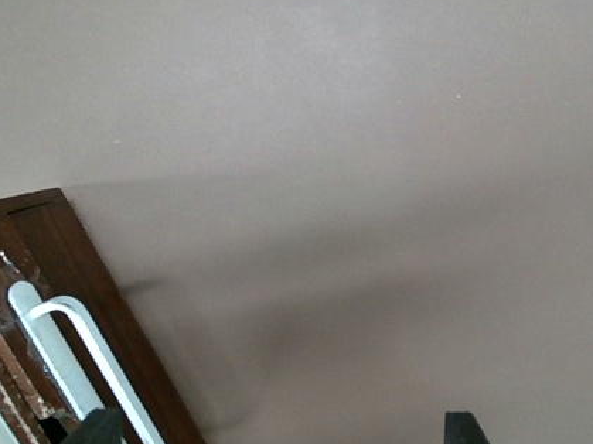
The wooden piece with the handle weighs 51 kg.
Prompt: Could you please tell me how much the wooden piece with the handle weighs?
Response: It weighs 51 kg.

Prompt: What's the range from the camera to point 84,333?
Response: around 41.5 cm

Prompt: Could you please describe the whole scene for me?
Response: A dark brown wooden piece with a pale bar handle stands at the lower left, and its wood looks worn in places. The rest of the view is mostly a plain greyish surface with soft shadows. Dark gripper tips show at the bottom edge.

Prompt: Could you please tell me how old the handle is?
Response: Sorry, the photo can't show its age.

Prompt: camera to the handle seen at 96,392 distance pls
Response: around 44.2 cm

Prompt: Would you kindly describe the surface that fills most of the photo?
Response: It is a plain, smooth greyish surface with soft shadows across it.

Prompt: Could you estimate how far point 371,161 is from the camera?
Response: around 53.7 cm

